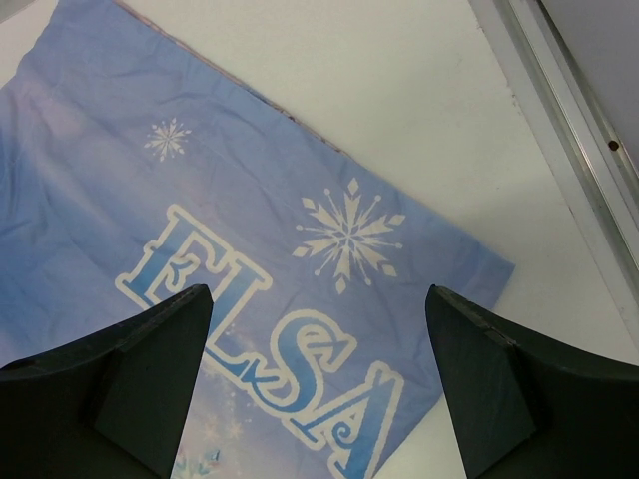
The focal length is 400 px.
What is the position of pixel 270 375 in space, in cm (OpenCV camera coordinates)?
(-3.1, 9.3, 26.5)

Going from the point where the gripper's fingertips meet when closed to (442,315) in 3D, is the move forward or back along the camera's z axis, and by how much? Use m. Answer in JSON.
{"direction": "back", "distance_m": 0.021}

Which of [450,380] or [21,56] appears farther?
[21,56]

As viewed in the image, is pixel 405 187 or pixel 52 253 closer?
pixel 405 187

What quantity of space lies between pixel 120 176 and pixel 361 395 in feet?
0.772

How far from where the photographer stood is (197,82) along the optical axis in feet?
0.940

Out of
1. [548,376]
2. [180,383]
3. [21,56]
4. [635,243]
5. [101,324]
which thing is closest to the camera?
[548,376]

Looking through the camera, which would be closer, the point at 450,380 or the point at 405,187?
the point at 450,380

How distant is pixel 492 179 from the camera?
9.66 inches

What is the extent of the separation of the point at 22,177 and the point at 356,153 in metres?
0.269

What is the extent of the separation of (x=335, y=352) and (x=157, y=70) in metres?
0.244

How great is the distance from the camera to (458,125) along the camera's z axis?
0.251 m

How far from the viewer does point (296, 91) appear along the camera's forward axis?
27.3 cm

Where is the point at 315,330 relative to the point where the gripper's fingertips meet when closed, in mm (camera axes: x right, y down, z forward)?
(-1, 41, 112)

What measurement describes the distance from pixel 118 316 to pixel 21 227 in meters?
0.114

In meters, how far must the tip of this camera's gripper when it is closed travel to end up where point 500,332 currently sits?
0.071

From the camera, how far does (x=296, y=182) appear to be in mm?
266

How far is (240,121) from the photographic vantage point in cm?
27.8

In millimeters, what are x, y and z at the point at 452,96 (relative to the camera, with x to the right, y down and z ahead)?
(89, -92, 253)

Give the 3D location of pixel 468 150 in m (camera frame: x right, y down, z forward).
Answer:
(0.097, -0.056, 0.249)

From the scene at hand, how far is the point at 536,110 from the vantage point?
0.246m

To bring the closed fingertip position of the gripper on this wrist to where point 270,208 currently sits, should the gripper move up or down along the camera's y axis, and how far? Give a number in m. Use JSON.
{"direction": "up", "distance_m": 0.041}

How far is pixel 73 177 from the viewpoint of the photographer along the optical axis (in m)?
0.304

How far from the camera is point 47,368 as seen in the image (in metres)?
0.070

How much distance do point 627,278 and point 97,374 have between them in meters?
0.278

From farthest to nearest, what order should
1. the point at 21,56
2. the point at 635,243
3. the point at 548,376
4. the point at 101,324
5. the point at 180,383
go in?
the point at 21,56 → the point at 101,324 → the point at 635,243 → the point at 180,383 → the point at 548,376

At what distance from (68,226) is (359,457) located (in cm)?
27.2
